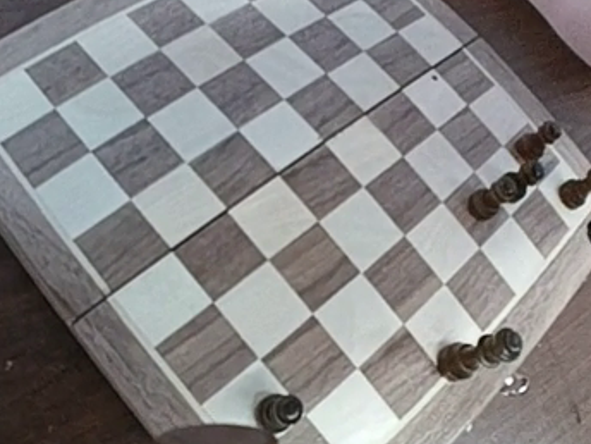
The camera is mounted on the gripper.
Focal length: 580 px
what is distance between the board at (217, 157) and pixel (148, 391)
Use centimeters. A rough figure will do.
Just about 11 cm.
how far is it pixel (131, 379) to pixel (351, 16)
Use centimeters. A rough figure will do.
That's roughly 23 cm.
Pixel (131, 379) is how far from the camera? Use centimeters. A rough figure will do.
About 21 cm from the camera.
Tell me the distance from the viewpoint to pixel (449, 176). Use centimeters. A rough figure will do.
Looks like 29 cm.
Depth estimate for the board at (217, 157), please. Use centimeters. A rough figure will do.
Around 26 cm.
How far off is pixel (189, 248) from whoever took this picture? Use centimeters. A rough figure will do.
It's about 24 cm away.
